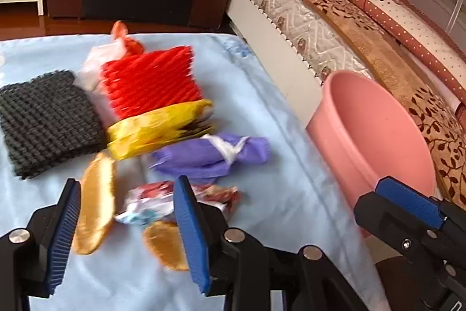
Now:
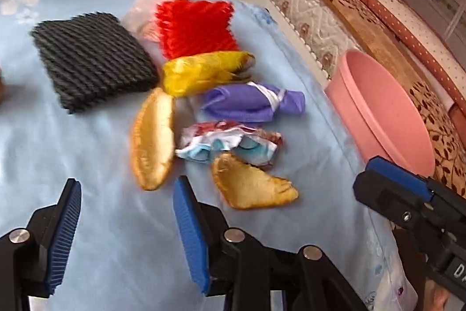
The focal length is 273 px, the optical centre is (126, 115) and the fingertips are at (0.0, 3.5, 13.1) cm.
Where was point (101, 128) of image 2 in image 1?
[50, 192]
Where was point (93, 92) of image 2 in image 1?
[39, 161]
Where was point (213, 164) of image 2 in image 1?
[145, 232]
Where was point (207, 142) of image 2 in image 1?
[139, 211]
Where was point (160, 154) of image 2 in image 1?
[100, 218]
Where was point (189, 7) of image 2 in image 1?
[135, 64]
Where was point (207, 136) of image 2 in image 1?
[142, 203]
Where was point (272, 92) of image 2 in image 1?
[228, 143]
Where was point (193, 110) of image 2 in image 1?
[144, 169]
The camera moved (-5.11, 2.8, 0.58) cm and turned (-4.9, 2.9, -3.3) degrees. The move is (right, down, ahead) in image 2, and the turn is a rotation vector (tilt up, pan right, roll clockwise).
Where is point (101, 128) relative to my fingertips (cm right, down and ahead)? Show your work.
Match in image 1: (50, 192)
Lens distortion: too large to triangulate
Estimated depth: about 18.3 cm
Right of the camera = (x - centre x) * depth / focal length = (101 - 126) * 18.3 / 273 = -1.7 cm
Down from the camera = (y - centre y) * depth / focal length = (128 - 115) * 18.3 / 273 = 0.9 cm
Offset = (right, down, depth) - fingertips = (-1.7, 0.9, 18.3) - (0.0, 3.5, 13.1) = (-1.7, -2.6, 5.2) cm
Between the fingers? no
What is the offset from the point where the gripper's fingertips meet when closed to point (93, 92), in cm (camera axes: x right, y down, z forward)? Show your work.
Match in image 1: (39, 161)
Lens distortion: too large to triangulate
Estimated depth: about 17.9 cm
Right of the camera = (x - centre x) * depth / focal length = (93 - 126) * 17.9 / 273 = -2.2 cm
Down from the camera = (y - centre y) * depth / focal length = (92 - 115) * 17.9 / 273 = -1.5 cm
Offset = (right, down, depth) - fingertips = (-2.2, -1.5, 17.9) - (0.0, 3.5, 13.1) = (-2.2, -5.0, 4.8) cm
Between the fingers? no
